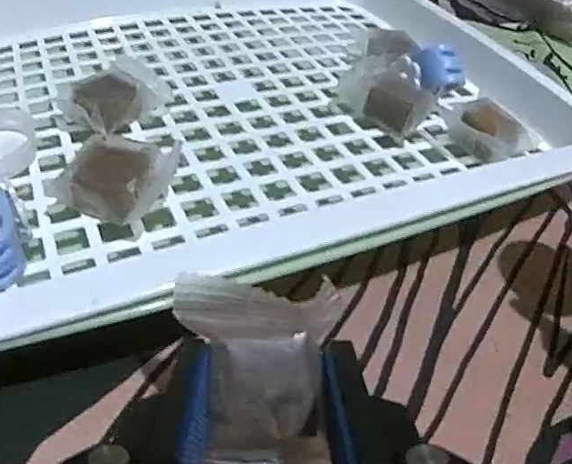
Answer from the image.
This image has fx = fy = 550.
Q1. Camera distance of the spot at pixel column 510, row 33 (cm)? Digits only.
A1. 41.8

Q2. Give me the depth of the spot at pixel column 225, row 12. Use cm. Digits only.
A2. 33.9

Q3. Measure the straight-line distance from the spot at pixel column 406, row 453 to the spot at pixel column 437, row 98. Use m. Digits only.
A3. 0.209

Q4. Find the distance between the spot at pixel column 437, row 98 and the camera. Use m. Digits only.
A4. 0.256

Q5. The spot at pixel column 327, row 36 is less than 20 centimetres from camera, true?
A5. No.

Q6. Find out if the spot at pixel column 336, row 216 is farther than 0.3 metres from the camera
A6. No.

